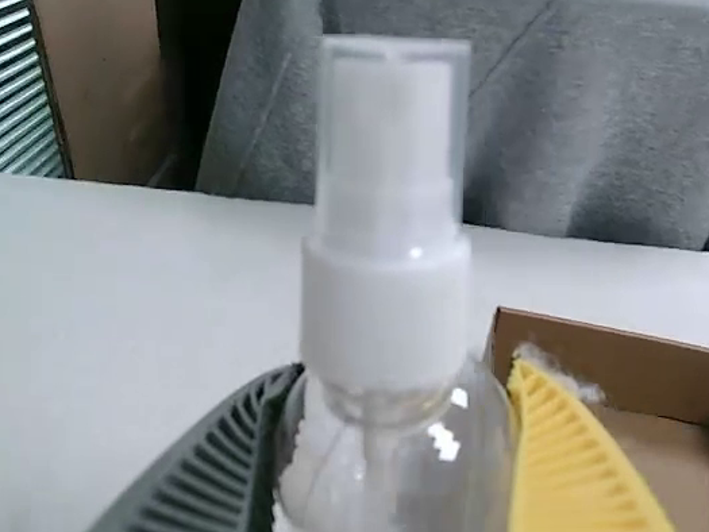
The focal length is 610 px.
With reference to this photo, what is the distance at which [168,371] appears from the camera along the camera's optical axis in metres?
0.324

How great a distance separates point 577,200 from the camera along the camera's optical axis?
0.468m

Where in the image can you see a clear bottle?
[390,471]

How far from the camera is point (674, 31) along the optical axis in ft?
1.272

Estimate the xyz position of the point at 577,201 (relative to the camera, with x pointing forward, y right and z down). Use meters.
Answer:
(0.469, 0.174, -0.050)

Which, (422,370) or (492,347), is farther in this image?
(492,347)

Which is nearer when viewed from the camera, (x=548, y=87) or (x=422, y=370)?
(x=422, y=370)

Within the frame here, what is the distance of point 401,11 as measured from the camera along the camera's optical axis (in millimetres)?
400

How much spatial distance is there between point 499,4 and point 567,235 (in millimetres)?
192

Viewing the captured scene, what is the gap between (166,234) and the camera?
1.377 ft

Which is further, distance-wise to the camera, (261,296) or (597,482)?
(261,296)

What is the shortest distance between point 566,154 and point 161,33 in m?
1.044

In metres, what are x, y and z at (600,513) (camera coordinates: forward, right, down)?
(0.106, 0.043, 0.043)

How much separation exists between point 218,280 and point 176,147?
1.129 meters

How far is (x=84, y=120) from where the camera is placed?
3.179 feet

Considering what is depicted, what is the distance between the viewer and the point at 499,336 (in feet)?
1.058

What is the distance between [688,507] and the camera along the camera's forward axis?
0.932ft

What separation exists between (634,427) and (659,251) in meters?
0.208
